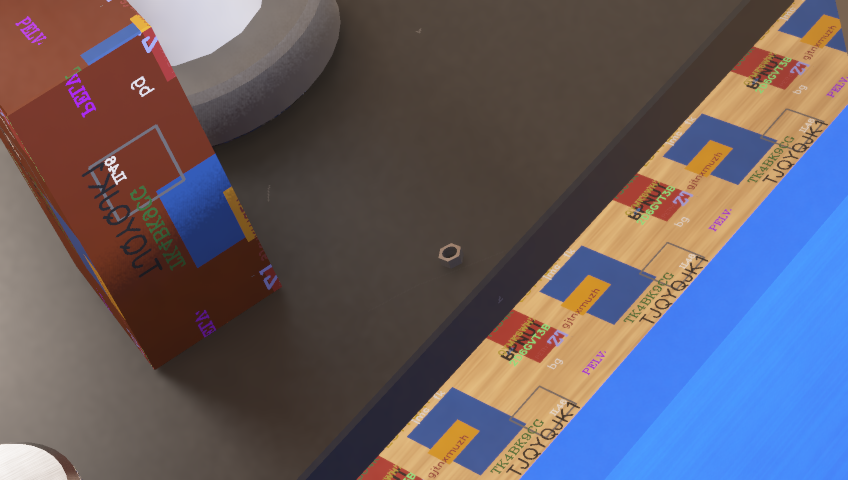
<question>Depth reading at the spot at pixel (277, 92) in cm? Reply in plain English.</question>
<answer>The distance between the lens and the spot at pixel (277, 92) is 109.5 cm.</answer>
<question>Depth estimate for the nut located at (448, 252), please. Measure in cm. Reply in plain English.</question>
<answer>Measured from the camera, the nut located at (448, 252) is 100.2 cm away.</answer>
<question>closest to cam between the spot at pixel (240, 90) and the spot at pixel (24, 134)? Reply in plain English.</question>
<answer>In the depth comparison of the spot at pixel (240, 90) and the spot at pixel (24, 134), the closer one is the spot at pixel (24, 134).</answer>
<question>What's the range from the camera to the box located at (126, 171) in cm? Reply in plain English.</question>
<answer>From the viewpoint of this photo, the box located at (126, 171) is 94.4 cm away.</answer>
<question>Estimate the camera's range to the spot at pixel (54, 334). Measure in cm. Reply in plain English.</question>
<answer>Seen from the camera, the spot at pixel (54, 334) lies at a depth of 104.6 cm.</answer>
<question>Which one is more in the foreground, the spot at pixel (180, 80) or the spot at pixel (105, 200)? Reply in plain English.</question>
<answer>Between the spot at pixel (180, 80) and the spot at pixel (105, 200), the lens is nearest to the spot at pixel (105, 200).</answer>
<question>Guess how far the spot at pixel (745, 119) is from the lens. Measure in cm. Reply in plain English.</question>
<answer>The spot at pixel (745, 119) sits 205.5 cm from the camera.</answer>
